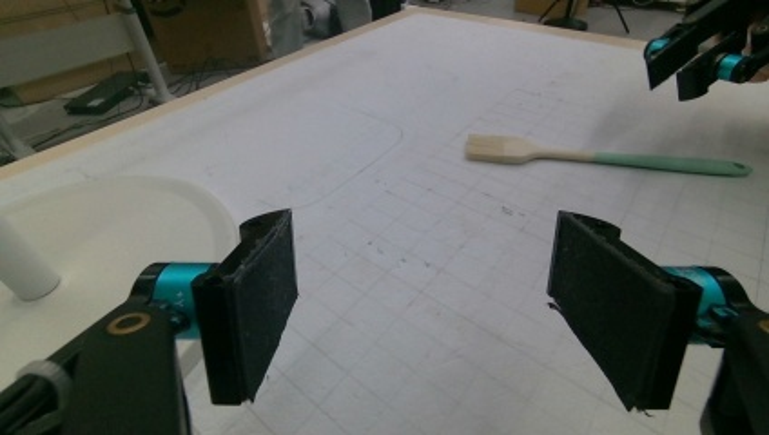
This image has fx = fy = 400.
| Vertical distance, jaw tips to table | 9.4 centimeters |
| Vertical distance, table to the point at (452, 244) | 0.0 centimeters |
